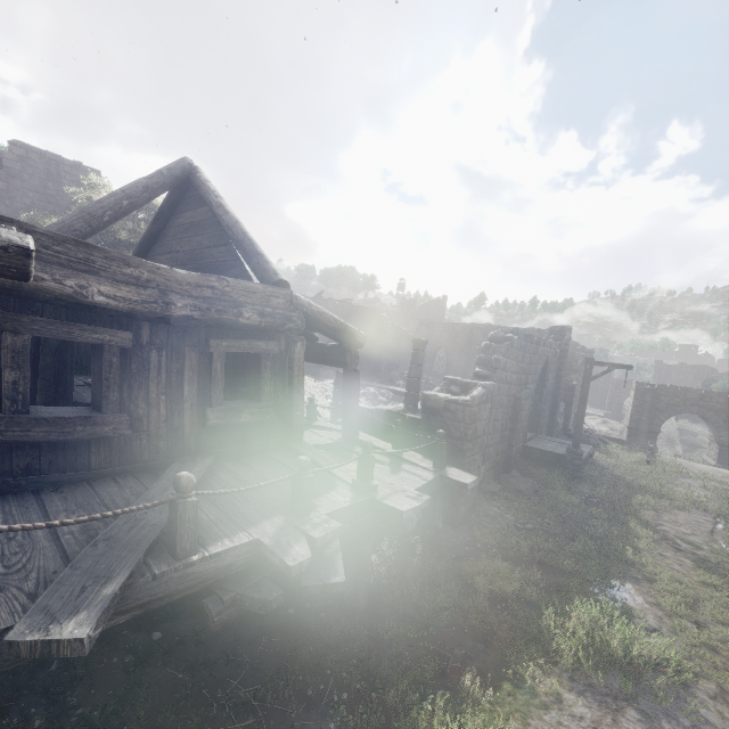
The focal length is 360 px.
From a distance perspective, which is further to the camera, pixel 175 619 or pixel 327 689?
pixel 175 619

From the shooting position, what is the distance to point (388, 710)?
14.3ft

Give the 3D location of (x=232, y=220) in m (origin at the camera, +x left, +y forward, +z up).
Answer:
(2.82, 7.82, 3.09)

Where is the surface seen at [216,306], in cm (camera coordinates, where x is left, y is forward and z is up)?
(235, 580, 91)

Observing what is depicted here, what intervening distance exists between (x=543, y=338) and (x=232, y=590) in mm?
15187

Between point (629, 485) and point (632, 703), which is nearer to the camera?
point (632, 703)

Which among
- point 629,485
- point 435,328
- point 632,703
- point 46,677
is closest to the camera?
point 46,677

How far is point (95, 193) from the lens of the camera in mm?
17844

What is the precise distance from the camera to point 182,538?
3479mm

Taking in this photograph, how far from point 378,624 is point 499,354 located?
28.0ft

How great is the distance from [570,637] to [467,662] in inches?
67.9

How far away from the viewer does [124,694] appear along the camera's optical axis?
4145 millimetres

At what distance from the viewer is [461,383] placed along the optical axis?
403 inches

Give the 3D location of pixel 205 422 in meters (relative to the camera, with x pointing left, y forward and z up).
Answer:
(2.53, 5.81, -0.92)

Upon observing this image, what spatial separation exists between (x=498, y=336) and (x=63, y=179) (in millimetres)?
26382

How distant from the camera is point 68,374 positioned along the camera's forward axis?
772 centimetres

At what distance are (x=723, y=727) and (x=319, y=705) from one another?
498 centimetres

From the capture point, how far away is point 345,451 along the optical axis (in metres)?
8.27

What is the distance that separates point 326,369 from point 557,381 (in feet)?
55.5

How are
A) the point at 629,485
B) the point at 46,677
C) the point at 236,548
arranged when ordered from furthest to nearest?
the point at 629,485
the point at 46,677
the point at 236,548

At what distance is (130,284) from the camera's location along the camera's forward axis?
194 inches

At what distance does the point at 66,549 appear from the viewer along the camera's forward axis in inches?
132

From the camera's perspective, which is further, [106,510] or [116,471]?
[116,471]
